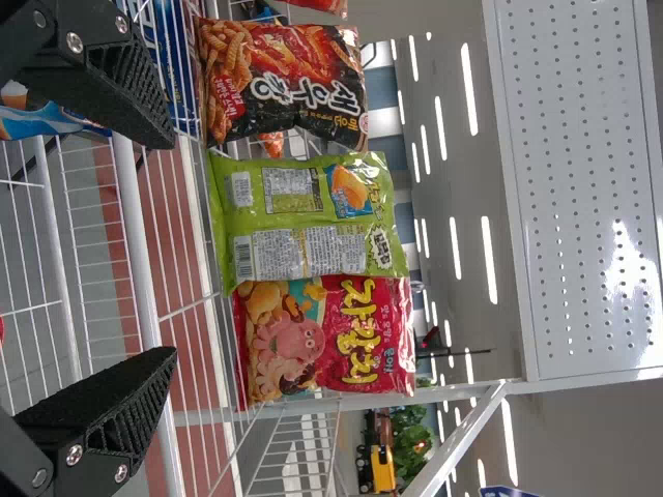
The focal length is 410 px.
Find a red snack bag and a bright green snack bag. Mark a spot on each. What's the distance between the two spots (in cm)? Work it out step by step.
Red snack bag: at (335, 331), depth ≈ 47.1 cm
Bright green snack bag: at (293, 220), depth ≈ 45.4 cm
Difference across the image ≈ 13.6 cm
Depth difference = 47.1 − 45.4 = 1.7 cm
Straight-line distance = √(difference across the image² + depth difference²) = √(13.6² + 1.7²) = 13.7 cm
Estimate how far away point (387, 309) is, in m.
0.494
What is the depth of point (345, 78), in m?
0.487
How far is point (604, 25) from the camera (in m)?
0.496
